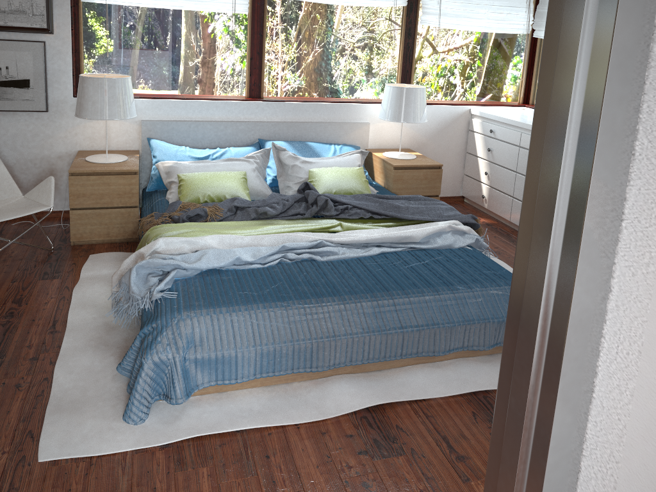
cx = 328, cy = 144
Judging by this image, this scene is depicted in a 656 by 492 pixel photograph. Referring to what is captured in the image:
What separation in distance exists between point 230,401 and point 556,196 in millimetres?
2014

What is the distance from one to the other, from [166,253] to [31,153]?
6.41 feet

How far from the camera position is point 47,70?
13.1 ft

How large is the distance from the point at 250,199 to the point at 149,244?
1.06 meters

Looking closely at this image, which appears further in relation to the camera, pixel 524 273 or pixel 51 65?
pixel 51 65

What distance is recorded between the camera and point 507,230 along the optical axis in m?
4.54

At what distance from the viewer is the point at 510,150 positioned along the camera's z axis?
4.57 metres

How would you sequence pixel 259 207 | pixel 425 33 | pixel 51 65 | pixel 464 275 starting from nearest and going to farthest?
pixel 464 275, pixel 259 207, pixel 51 65, pixel 425 33

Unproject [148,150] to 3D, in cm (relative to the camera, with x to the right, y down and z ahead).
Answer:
(-138, 4, 429)

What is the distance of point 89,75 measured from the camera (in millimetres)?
3908

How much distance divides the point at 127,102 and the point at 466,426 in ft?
9.37

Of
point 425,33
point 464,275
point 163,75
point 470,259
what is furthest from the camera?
point 425,33

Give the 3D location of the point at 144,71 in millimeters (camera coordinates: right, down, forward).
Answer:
(-1423, -567, 4335)

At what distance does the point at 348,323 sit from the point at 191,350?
67 centimetres

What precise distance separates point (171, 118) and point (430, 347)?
2.70 meters

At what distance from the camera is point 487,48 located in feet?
17.2

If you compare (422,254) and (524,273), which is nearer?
(524,273)

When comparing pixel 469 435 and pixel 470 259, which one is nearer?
pixel 469 435

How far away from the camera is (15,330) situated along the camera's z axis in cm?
266

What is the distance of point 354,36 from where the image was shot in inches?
189

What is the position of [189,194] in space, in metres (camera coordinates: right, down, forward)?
(-0.90, 0.32, 3.63)

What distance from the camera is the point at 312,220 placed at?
131 inches

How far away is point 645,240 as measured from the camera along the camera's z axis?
0.54 m
